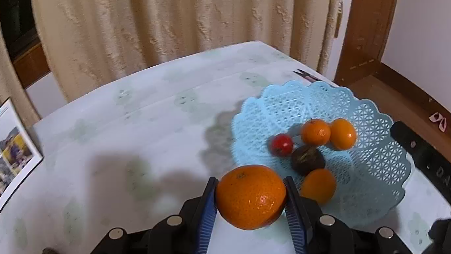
- If the camera pans right, does the light-blue lattice basket at (372,172) leave the frame earlier or later than whatever is at the centre right now?
[A] later [B] earlier
- A
- If only the left half of the picture were blacked out, would the light-blue lattice basket at (372,172) be mostly blacked out too?
[A] yes [B] no
- B
- If a robot cleared objects in order of distance from the camera, farthest first, would the orange at (249,193) be cleared before the dark fruit at (306,159)?
[A] no [B] yes
- A
- Sliding the dark fruit at (306,159) straight sideways out of the frame, which way is the longer trip, right or left?
[A] left [B] right
- A
